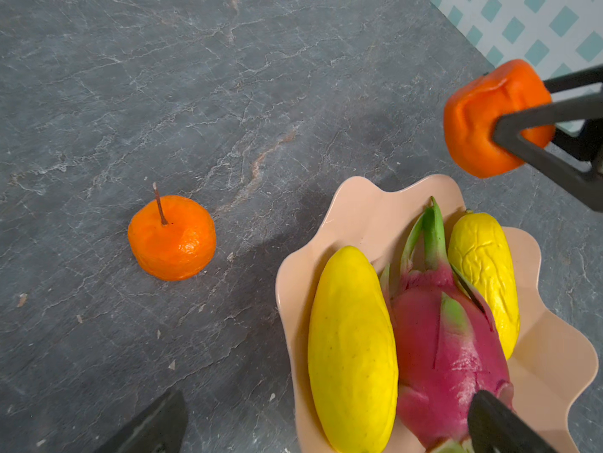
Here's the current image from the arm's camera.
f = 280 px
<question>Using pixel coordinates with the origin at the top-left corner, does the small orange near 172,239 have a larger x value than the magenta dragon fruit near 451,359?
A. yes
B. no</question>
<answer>B.</answer>
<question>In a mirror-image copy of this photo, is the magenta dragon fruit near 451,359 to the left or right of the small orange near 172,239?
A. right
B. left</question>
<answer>B.</answer>
